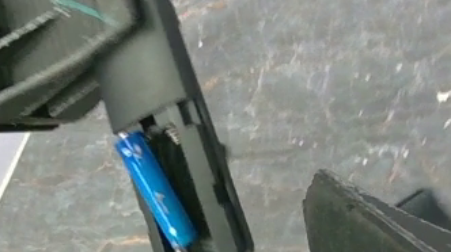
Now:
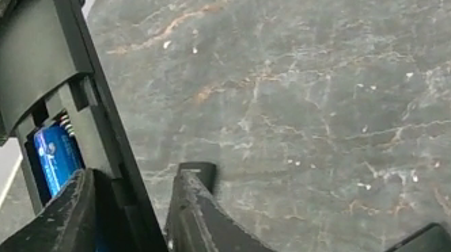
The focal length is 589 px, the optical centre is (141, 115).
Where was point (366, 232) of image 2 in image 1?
hidden
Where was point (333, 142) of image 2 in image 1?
[333, 124]
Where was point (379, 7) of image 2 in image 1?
[371, 9]
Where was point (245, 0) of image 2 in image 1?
[247, 0]
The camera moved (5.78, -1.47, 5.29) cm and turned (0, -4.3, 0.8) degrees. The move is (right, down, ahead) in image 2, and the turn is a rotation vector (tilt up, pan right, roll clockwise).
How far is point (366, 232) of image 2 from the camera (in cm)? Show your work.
In image 1: hidden, so can't triangulate
Estimated depth ≈ 38.2 cm
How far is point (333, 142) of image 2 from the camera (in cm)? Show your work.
In image 1: (333, 124)
Lens distortion: small
With the camera's turn undone = (333, 124) rotated by (0, 4.3, -0.8) degrees = (383, 121)
Parallax in x = 383 − 333 = 50 px
Pixels from centre = 383 − 141 = 242 px
Depth = (focal length × move right − pixels from centre × move ahead) / parallax = (589 × 5.78 − 242 × 5.29) / 50 = (3404.42 − 1280.18) / 50 = 2124.24 / 50 = 42.5 cm
